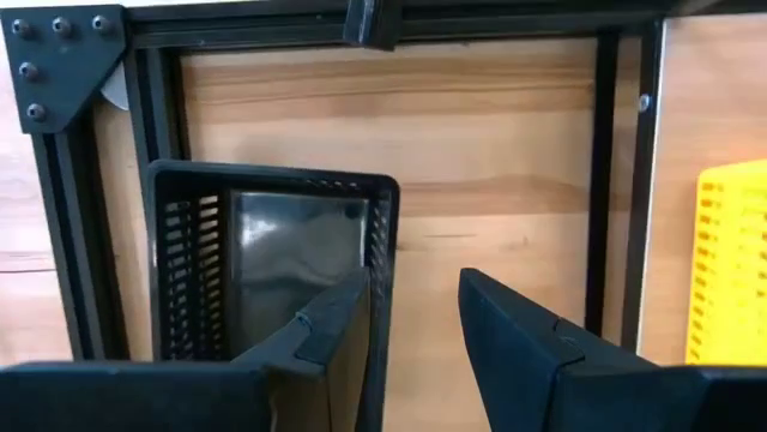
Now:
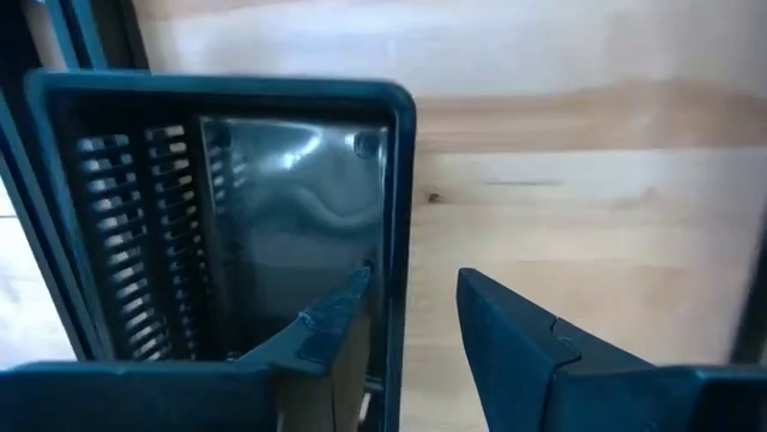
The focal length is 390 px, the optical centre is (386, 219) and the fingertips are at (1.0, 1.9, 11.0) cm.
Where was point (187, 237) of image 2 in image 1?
[208, 279]
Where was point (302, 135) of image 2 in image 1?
[310, 205]
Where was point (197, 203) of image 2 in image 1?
[220, 253]
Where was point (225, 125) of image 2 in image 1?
[250, 197]
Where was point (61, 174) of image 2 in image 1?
[154, 226]
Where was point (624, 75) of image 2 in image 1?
[503, 171]
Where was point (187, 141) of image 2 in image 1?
[220, 207]
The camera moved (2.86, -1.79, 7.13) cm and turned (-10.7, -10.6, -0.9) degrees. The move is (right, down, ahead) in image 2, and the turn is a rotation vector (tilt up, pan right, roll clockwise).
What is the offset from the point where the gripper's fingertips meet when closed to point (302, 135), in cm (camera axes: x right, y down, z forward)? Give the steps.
Same point in image 1: (310, 205)
Lens distortion: small
Corrected for the turn = (310, 205) rotated by (10.7, 10.6, 0.9) degrees = (383, 131)
Disparity in x = 383 - 302 = 81 px
Pixels from centre = 383 - 386 = -3 px
Depth = (focal length × move right - pixels from centre × move ahead) / disparity = (390 × 2.86 - (-3) × 7.13) / 81 = (1115.4 - (-21.39)) / 81 = 1136.79 / 81 = 14.0 cm
Right of the camera = (x - centre x) × depth / focal length = (302 - 386) × 14.0 / 390 = -3.0 cm
Down from the camera = (y - centre y) × depth / focal length = (135 - 219) × 14.0 / 390 = -3.0 cm
From the fingertips = (right, down, depth) - fingertips = (-3.0, -3.0, 14.0) - (1.0, 1.9, 11.0) = (-4.0, -4.9, 3.0) cm
Is that point where the fingertips would close? no
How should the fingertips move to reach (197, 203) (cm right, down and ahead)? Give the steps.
Same point in image 1: (220, 253)
Lens distortion: small
Corrected for the turn = (220, 253) rotated by (10.7, 10.6, 0.9) degrees = (300, 178)
Disparity in x = 300 - 197 = 103 px
Pixels from centre = 300 - 386 = -86 px
Depth = (focal length × move right - pixels from centre × move ahead) / disparity = (390 × 2.86 - (-86) × 7.13) / 103 = (1115.4 - (-613.18)) / 103 = 1728.58 / 103 = 16.8 cm
Right of the camera = (x - centre x) × depth / focal length = (197 - 386) × 16.8 / 390 = -8.1 cm
Down from the camera = (y - centre y) × depth / focal length = (203 - 219) × 16.8 / 390 = -0.7 cm
From the fingertips = (right, down, depth) - fingertips = (-8.1, -0.7, 16.8) - (1.0, 1.9, 11.0) = (-9.1, -2.6, 5.8) cm
Is that point where the fingertips would close? no
